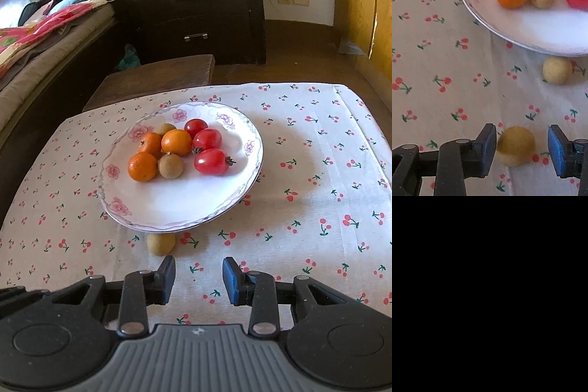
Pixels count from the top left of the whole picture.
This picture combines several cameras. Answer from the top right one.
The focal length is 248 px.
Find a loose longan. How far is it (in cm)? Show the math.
Position in the image: (556, 70)
Endpoints: (542, 69), (572, 72)
Size in pixels = √((572 − 542)² + (72 − 69)²) = 30 px
Physical size ≈ 2.6 cm
Depth = focal length × physical size ÷ size in pixels = 248 × 2.6 ÷ 30 = 21.5 cm
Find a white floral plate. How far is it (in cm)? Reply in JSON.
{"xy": [558, 28], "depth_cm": 24.6}
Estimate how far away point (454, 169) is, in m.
0.08
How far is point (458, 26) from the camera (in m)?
0.23
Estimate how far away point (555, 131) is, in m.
0.13
